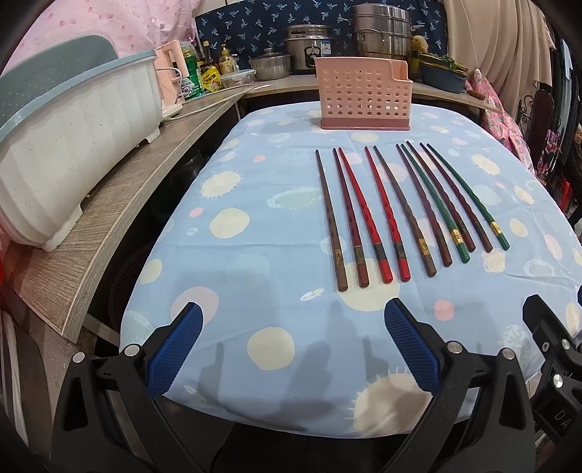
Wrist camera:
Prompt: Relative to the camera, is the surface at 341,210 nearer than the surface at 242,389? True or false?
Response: False.

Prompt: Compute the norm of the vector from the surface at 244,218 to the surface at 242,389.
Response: 180 mm.

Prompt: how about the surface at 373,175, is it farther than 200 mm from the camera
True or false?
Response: True.

